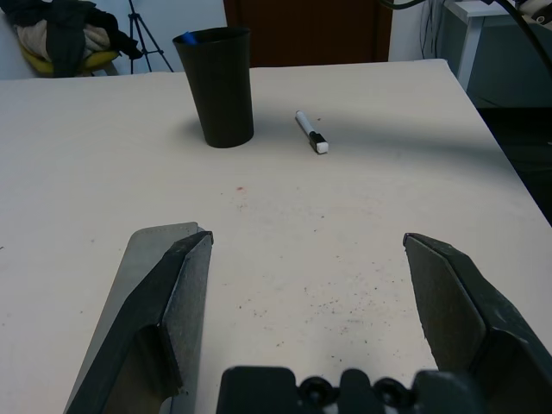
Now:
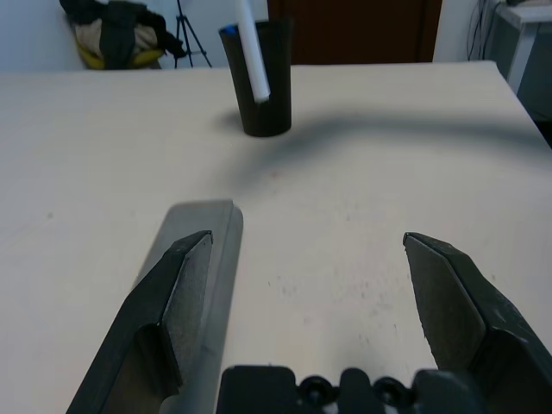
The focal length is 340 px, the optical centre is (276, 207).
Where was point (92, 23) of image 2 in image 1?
[36, 25]
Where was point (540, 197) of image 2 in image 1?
[494, 199]
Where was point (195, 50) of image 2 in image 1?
[151, 49]
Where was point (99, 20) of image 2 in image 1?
[44, 21]
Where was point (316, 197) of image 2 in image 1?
[282, 210]
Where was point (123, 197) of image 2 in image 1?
[82, 223]
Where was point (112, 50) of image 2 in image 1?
[61, 53]
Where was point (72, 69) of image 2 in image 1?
[19, 77]
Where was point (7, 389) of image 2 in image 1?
out of view
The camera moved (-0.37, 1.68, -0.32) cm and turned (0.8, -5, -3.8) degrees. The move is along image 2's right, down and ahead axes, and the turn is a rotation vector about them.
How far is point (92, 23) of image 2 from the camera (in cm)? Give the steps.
Same point in image 1: (36, 25)
Lens distortion: small
Without the rotation = (36, 25) rotated by (-0.8, 5, 3.8) degrees = (91, 27)
Disparity in y = 27 - 23 = 4 px, too small to triangulate
Depth by eye ~ 142.3 cm
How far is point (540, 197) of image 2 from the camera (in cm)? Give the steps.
Same point in image 1: (494, 199)
Lens distortion: small
Without the rotation = (494, 199) rotated by (-0.8, 5, 3.8) degrees = (538, 220)
Disparity in y = 220 - 197 = 23 px
Pixels from centre = 220 - 207 = 13 px
Depth = (focal length * move down - pixels from centre * move ahead) / disparity = (340 * 1.68 - 13 * (-0.32)) / 23 = (571.2 - (-4.16)) / 23 = 575.36 / 23 = 25.0 cm
